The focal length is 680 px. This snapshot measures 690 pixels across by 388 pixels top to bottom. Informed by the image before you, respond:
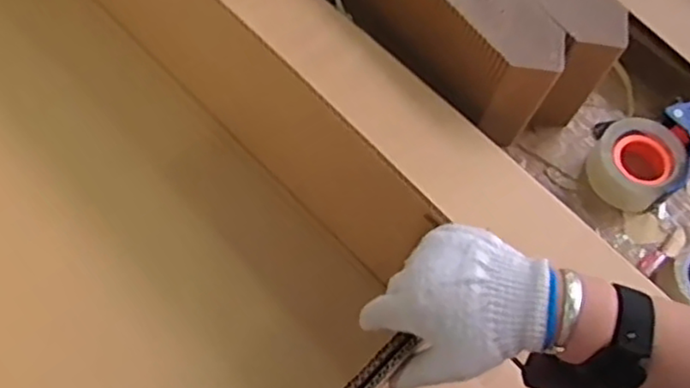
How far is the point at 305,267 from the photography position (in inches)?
27.16

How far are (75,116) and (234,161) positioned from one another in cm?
18.3

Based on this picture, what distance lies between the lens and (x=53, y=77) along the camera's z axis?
762mm

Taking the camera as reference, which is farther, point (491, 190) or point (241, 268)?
point (491, 190)

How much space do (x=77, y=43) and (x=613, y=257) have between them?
652 mm

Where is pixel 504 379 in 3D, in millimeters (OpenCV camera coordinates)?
(158, 183, 673)

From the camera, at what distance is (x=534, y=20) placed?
2.600 ft

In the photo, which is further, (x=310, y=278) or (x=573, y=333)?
(x=310, y=278)

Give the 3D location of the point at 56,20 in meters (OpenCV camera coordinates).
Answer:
(-0.334, -0.201, 0.790)

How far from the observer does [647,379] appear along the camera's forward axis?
452 mm

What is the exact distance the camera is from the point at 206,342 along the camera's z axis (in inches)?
25.87

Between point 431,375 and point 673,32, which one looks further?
point 673,32

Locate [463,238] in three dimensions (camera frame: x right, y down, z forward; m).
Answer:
(0.086, 0.032, 0.490)

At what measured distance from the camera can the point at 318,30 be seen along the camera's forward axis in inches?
33.16

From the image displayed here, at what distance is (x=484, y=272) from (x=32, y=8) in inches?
24.69

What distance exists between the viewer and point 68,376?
626mm

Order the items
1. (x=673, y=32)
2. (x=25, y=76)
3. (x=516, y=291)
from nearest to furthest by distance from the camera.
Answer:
(x=516, y=291) → (x=25, y=76) → (x=673, y=32)

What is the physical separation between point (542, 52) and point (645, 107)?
278 mm

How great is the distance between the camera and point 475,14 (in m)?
0.776

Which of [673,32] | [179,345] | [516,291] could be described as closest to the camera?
[516,291]

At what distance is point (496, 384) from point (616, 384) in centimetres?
21.5

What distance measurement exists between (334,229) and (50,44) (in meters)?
0.395

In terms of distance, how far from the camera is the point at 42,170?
71.1 cm
